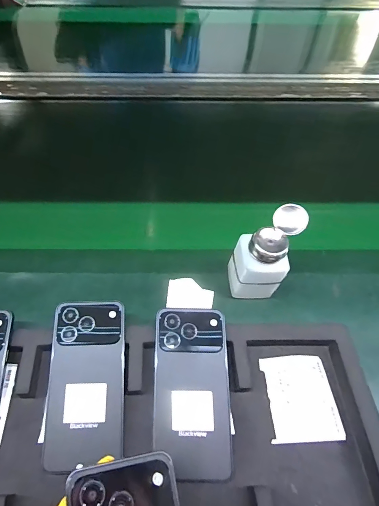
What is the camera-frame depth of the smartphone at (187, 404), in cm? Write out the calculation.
Edge pixels: (193, 309), (192, 480)
True size across the line of sight ≈ 17.6 cm
Size in pixels = √((193 - 192)² + (480 - 309)²) = 171 px
Focal length ≈ 310 px
Distance = focal length · true size / size in pixels = 310 · 17.6 / 171 = 31.9 cm
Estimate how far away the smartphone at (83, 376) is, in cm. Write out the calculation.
Edge pixels: (73, 302), (70, 471)
True size across the line of sight ≈ 17.4 cm
Size in pixels = √((73 - 70)² + (471 - 302)²) = 169 px
Distance = focal length · true size / size in pixels = 310 · 17.4 / 169 = 31.9 cm
